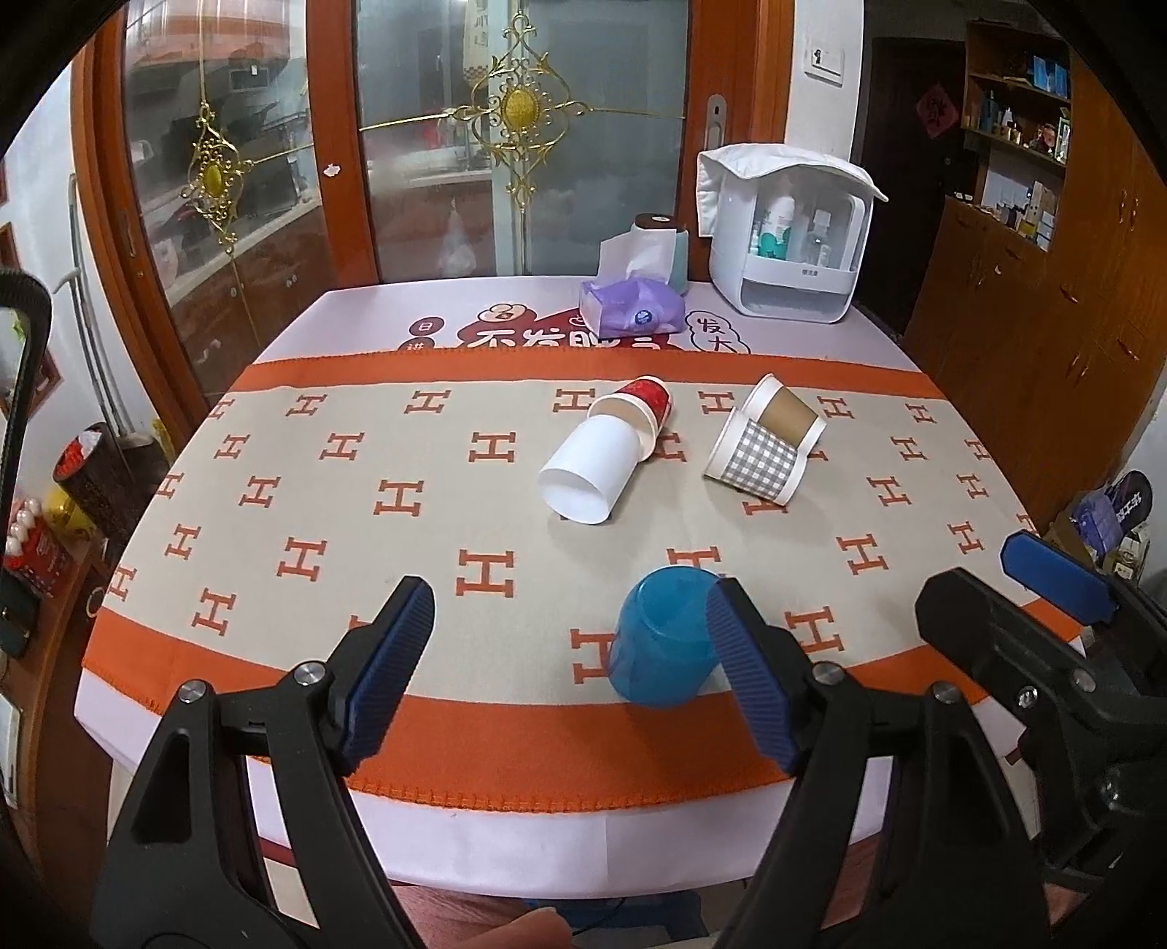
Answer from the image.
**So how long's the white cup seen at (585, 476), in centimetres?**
It comes to about 10.4 cm.

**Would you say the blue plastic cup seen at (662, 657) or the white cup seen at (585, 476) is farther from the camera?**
The white cup, it's more distant.

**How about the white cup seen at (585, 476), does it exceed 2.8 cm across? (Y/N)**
Y

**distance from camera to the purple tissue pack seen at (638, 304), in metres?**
Estimated at 0.618 m.

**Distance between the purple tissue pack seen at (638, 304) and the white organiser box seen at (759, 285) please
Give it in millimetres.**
My estimate is 251 mm.

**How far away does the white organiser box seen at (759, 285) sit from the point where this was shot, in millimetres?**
The camera is 687 mm from the white organiser box seen at (759, 285).

